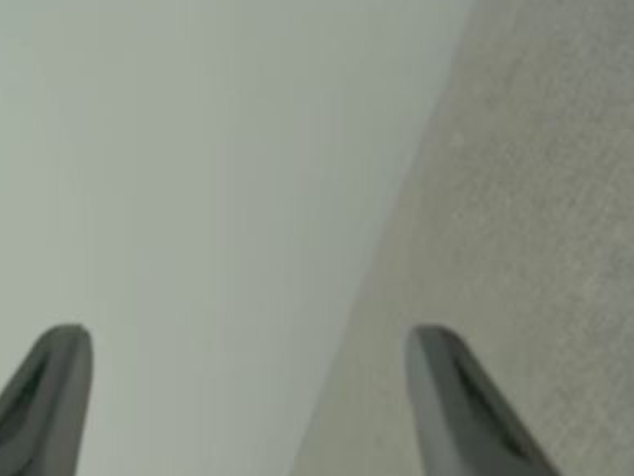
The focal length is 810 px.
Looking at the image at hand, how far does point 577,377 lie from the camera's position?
0.231 meters

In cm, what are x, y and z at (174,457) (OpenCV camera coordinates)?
(-13.3, 20.4, 72.3)

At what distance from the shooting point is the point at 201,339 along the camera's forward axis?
668 mm

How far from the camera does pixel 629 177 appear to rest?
0.232 m

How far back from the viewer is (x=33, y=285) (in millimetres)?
628

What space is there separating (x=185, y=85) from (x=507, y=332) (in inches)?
14.49

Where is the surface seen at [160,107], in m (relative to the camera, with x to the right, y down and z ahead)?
(-0.114, -0.094, 0.579)

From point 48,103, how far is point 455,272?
363 millimetres

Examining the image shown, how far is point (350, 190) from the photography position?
624mm

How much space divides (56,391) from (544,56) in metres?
0.252

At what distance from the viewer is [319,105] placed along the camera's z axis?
592 mm

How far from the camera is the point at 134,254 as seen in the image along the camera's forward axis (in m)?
0.627

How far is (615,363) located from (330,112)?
0.403 meters

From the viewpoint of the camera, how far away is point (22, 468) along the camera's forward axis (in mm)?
80

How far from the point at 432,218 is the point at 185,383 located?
385 millimetres

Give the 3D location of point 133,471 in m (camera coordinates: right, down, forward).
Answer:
(-0.173, 0.220, 0.725)

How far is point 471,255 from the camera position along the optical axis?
316mm
